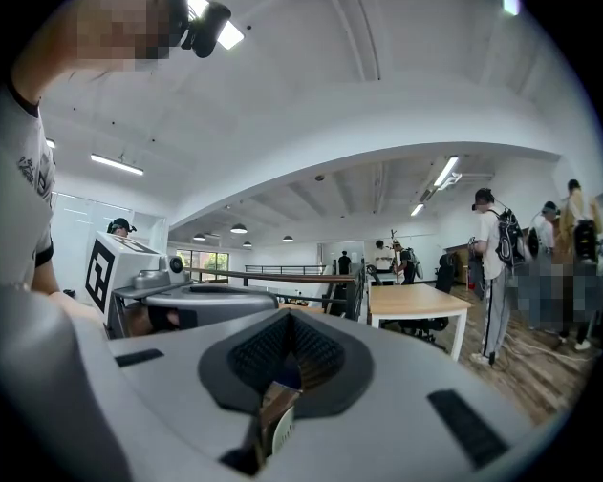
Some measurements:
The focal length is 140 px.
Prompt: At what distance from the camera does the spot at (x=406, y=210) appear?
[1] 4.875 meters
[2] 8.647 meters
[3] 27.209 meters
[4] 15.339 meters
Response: 1

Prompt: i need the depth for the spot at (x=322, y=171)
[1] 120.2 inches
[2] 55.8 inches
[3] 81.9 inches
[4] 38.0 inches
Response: 2

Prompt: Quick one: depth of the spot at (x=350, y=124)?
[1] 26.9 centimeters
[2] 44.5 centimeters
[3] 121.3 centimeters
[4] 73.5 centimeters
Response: 3

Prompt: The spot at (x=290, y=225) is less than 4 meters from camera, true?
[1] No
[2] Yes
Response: 1

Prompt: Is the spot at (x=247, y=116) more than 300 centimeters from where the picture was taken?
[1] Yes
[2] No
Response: 2

